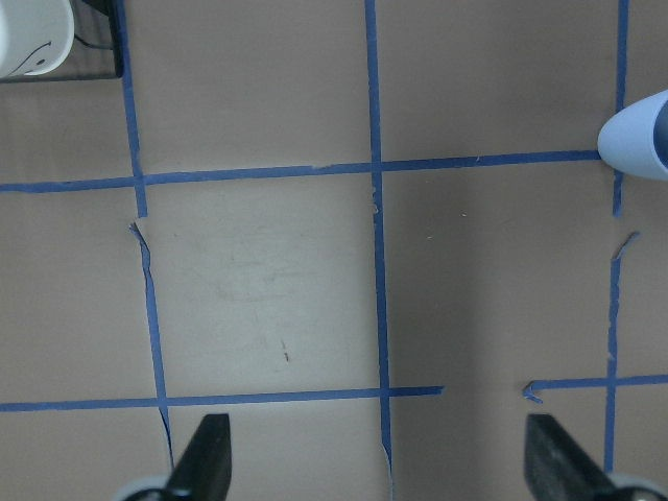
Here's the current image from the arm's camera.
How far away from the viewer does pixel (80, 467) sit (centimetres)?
roughly 54.6 centimetres
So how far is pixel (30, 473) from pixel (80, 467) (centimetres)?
roughly 6.0 centimetres
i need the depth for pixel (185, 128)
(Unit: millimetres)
roughly 486 millimetres
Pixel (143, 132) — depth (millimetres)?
roughly 487 millimetres
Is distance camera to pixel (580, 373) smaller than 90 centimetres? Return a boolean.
true
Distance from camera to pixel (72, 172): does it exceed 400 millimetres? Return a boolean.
true
